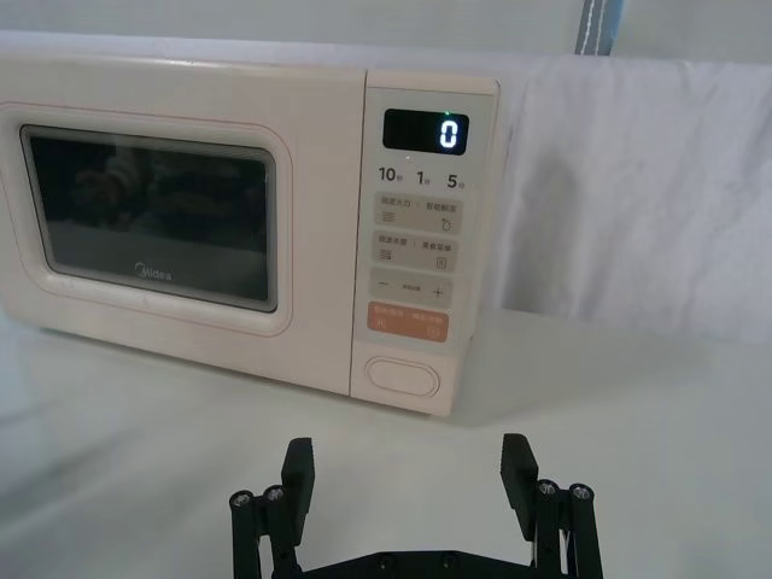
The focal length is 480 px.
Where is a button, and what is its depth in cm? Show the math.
Location: (403, 376)
Edges: (365, 368), (438, 383)
Apparent size = √((438 - 365)² + (383 - 368)²) = 75 px
Real size ≈ 5.7 cm
Distance from the camera = focal length · real size / apparent size = 480 · 5.7 / 75 = 36.5 cm
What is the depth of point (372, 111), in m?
0.294
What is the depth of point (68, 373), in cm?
39.9
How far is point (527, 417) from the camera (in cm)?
39.3
